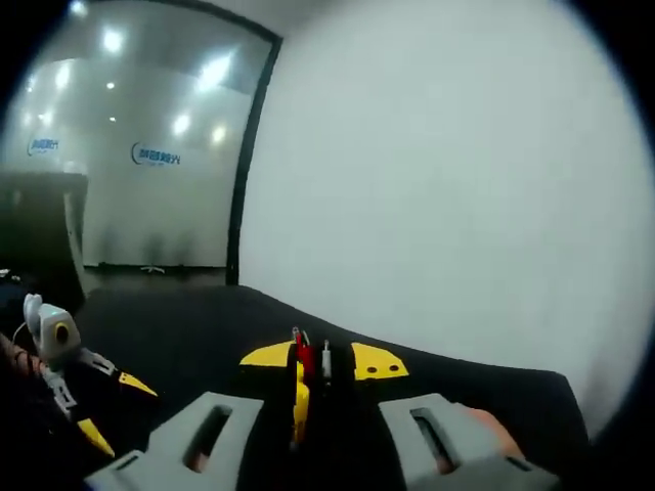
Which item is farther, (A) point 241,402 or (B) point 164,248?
(B) point 164,248

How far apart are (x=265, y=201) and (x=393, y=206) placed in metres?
0.540

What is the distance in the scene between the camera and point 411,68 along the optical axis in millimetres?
442

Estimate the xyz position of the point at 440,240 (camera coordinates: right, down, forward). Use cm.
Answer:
(25.4, -1.0, 42.9)

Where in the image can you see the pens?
(328,363)

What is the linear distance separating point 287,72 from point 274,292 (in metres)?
1.068

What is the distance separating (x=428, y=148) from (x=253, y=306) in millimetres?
692

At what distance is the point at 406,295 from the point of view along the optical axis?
476 millimetres

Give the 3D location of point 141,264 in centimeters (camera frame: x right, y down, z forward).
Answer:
(-76.3, 7.9, 66.4)

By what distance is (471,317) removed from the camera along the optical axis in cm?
37.1

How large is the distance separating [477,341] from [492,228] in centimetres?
24.5

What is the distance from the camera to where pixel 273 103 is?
0.876 m

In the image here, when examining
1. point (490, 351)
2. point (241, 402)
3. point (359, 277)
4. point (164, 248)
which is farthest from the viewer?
point (164, 248)

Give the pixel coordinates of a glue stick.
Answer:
[297,401]

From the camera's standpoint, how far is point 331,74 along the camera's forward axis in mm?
644

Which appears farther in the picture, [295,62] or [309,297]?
[295,62]

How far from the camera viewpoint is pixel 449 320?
0.402 meters

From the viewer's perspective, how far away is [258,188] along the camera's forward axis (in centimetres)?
89.4

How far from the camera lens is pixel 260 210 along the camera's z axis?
0.871 m
